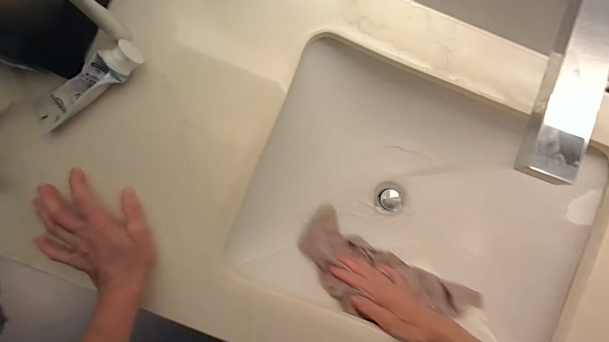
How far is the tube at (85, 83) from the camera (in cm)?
31.5
